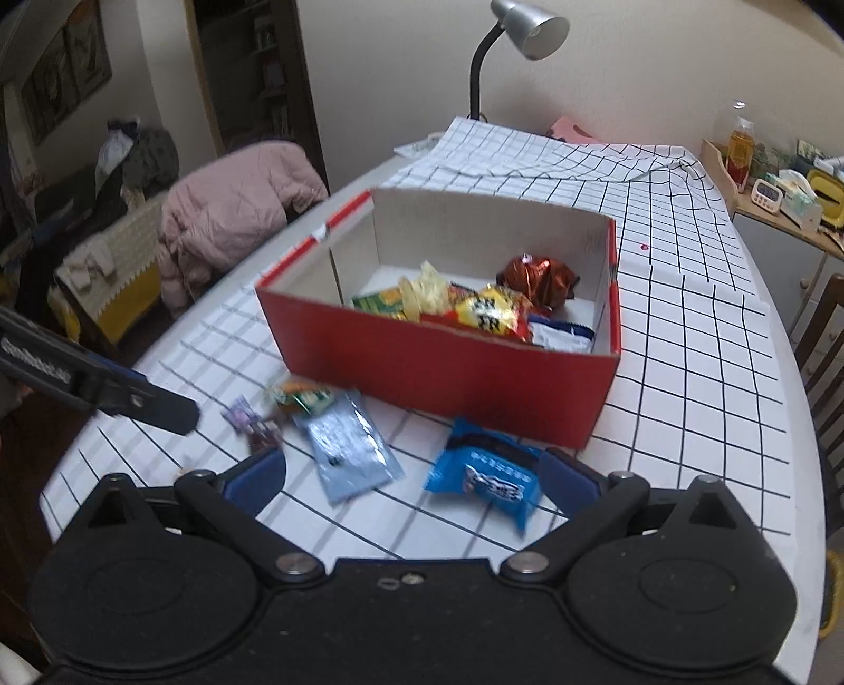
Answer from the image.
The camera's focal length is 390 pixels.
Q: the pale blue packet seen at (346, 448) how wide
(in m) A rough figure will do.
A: It's about 0.06 m across.
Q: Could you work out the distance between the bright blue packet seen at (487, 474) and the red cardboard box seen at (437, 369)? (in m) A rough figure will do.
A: 0.08 m or so.
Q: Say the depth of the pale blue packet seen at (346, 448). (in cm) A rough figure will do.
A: Roughly 30 cm from the viewpoint.
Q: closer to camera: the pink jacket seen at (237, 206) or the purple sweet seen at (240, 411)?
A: The purple sweet, by the look of it.
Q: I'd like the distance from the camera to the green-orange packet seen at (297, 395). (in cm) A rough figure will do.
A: It's roughly 31 cm from the lens.
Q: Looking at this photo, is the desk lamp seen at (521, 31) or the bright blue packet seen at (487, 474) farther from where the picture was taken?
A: That would be the desk lamp.
